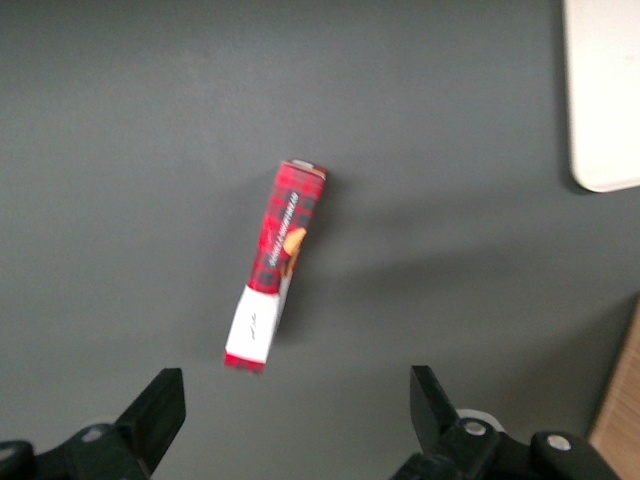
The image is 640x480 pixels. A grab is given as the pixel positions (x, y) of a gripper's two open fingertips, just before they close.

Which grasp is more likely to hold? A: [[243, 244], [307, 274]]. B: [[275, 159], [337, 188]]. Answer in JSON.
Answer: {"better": "A", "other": "off_balance"}

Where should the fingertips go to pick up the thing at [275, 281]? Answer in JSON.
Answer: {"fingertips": [[245, 258], [302, 275]]}

